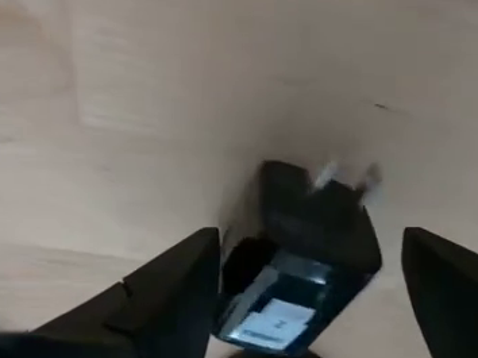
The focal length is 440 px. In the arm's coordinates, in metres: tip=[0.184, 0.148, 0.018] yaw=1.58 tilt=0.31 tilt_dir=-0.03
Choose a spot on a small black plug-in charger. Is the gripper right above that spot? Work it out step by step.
Small black plug-in charger: at (300, 256)
Where the gripper would land: (310, 243)
Offset right in the image ≈ -0.003 m
Offset up in the image ≈ 0.009 m, ignoring height (the point only appears below the landing spot because of the viewpoint)
Image right, in the arm's axes = (cos(yaw), sin(yaw)) = (cos(1.58), sin(1.58)) = (-0.009, 1.000)
Image up, in the arm's axes = (-sin(yaw), cos(yaw)) = (-1.000, -0.009)
Move = offset right · image right + offset up · image up = -0.003 · (-0.009, 1.000) + 0.009 · (-1.000, -0.009) = (-0.009, -0.003) m
Goal = tip + move = (0.184, 0.148) + (-0.009, -0.003) = (0.175, 0.145) m
Length of the move = √((-0.009)² + (-0.003)²) = 0.009 m
Lined up (within 0.02 m)? 0.009 < 0.02, so yes
